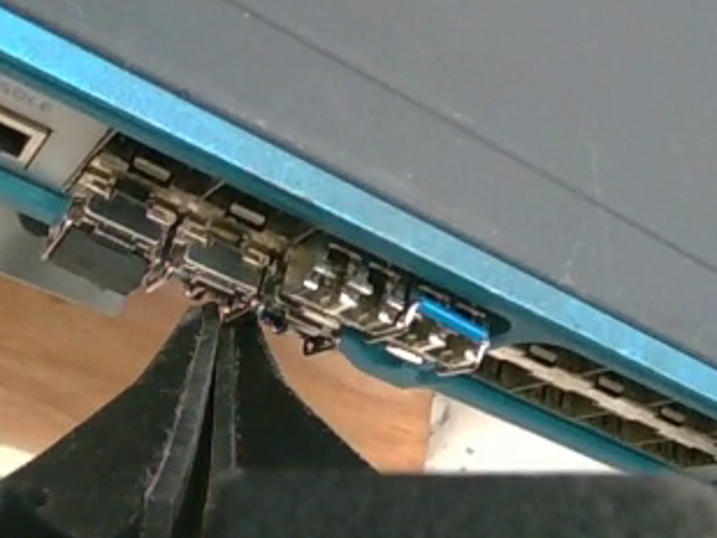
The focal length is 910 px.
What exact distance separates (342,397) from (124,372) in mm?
110

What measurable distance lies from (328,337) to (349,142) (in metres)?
0.03

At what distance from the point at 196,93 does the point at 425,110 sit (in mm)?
33

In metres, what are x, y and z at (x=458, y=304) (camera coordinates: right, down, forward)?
(0.013, 0.005, 0.126)

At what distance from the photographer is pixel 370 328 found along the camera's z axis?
12.5cm

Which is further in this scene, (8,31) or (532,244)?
(532,244)

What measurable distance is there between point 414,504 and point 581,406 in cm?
13.3

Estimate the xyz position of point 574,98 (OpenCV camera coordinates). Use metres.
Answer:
(0.032, -0.026, 0.138)

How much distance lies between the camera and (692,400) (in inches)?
5.37

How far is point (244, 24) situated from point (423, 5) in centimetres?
3.0

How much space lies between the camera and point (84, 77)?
0.09m

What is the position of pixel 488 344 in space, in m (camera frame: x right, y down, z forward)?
(0.018, 0.011, 0.133)

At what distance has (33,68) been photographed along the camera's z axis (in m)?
0.09

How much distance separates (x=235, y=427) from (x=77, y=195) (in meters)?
0.04

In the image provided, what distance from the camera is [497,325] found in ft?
0.43

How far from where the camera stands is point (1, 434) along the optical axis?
1.180 feet

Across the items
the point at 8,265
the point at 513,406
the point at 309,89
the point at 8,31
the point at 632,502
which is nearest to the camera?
the point at 632,502

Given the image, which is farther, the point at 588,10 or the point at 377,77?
the point at 588,10

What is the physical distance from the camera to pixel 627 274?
5.22 inches

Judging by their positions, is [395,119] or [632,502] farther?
[395,119]

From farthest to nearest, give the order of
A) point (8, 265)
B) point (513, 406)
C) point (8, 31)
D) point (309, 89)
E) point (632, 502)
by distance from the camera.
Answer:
point (8, 265), point (513, 406), point (309, 89), point (8, 31), point (632, 502)

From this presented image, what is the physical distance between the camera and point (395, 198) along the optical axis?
0.11 meters

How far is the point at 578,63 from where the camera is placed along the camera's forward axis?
0.463 ft
